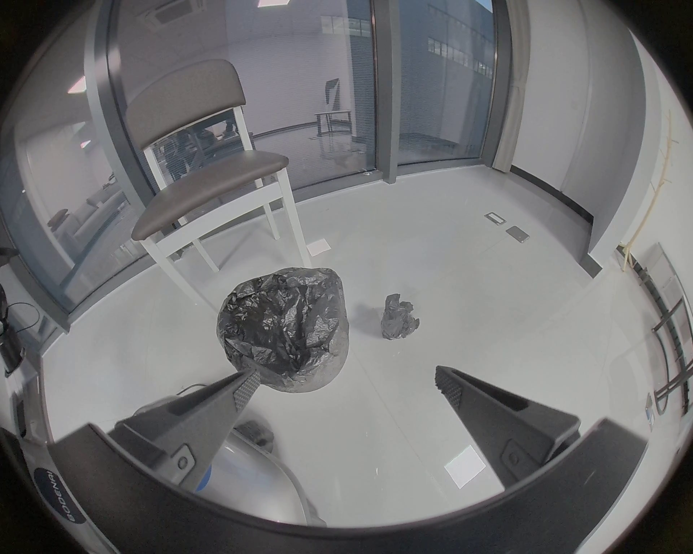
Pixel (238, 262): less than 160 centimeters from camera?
yes
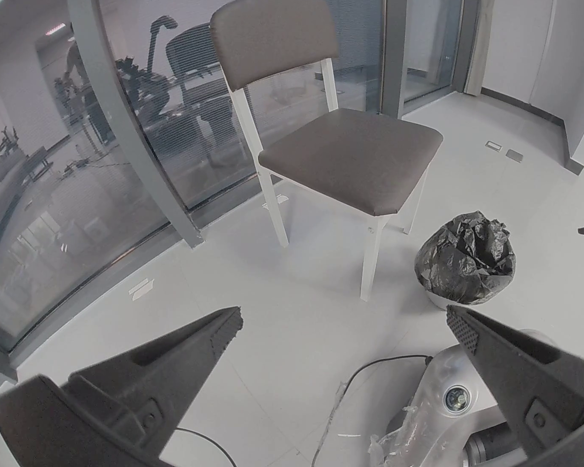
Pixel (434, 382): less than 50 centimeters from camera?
yes
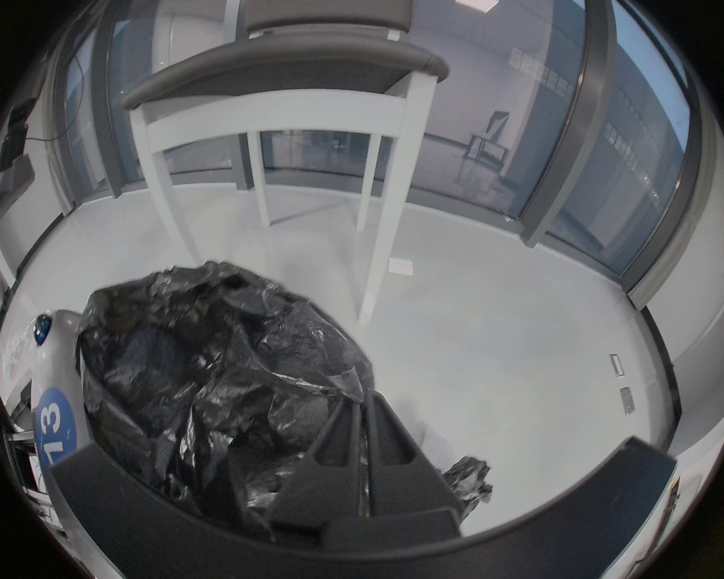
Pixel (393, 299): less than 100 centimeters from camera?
yes
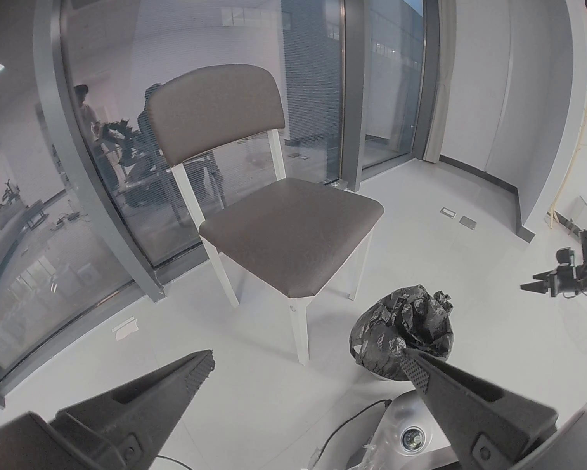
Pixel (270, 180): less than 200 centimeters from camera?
yes
